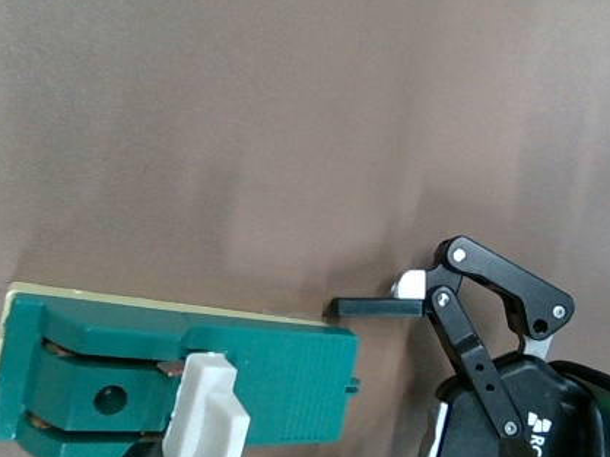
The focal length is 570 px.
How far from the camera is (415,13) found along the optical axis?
0.25 metres

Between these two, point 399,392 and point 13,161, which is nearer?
point 13,161

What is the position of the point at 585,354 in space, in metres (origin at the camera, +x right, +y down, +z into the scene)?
(0.170, 0.076, 0.323)

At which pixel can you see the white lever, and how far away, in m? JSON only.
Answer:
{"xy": [207, 422], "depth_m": 0.155}

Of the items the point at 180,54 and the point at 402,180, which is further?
the point at 402,180

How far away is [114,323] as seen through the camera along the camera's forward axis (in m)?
0.17

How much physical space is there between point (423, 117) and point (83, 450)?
0.19 metres

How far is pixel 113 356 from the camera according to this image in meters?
0.17

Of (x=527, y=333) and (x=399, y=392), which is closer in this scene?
(x=527, y=333)

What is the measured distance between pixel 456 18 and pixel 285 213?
12.5 centimetres

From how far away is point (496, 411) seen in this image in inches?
8.37

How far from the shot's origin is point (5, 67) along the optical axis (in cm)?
19.2

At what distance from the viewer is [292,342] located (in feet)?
0.68

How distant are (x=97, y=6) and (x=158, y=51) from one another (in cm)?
2.3

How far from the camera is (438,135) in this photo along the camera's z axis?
0.26 metres

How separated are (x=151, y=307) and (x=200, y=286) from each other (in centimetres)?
2.3

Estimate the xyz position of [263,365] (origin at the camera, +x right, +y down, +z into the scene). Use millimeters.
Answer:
(-14, 49, 202)

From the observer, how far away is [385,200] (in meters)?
0.25
